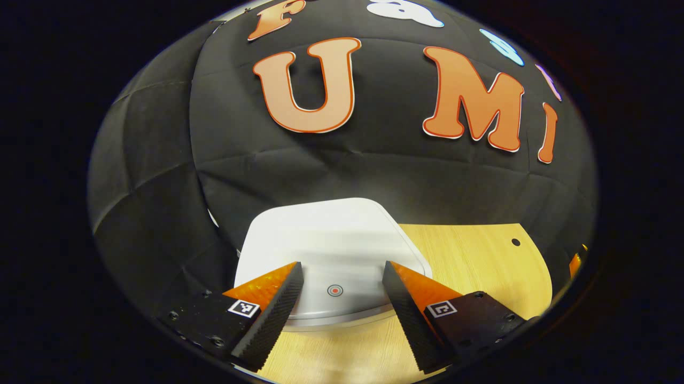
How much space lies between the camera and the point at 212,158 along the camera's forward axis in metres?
0.492

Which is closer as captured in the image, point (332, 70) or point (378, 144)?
point (332, 70)

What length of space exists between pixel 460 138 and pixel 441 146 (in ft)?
0.214

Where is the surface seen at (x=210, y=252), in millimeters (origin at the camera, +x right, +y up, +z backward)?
(-611, -312, -574)

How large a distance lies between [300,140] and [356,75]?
0.826 feet

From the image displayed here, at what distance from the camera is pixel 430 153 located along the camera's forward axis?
0.405 meters

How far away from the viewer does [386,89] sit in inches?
12.86

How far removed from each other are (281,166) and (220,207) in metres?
0.381

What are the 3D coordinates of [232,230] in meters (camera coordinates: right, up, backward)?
(-0.515, -0.200, -0.672)

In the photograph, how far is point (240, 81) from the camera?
347mm

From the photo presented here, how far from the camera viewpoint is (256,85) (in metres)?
0.355

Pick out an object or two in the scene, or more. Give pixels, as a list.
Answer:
- lid (326, 234)

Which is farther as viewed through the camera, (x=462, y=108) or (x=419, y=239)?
(x=419, y=239)

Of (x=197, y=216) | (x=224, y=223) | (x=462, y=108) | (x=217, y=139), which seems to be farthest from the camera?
(x=224, y=223)

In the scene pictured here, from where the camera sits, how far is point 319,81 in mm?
338

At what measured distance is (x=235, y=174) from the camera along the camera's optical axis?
0.536 metres

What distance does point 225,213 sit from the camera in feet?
2.027
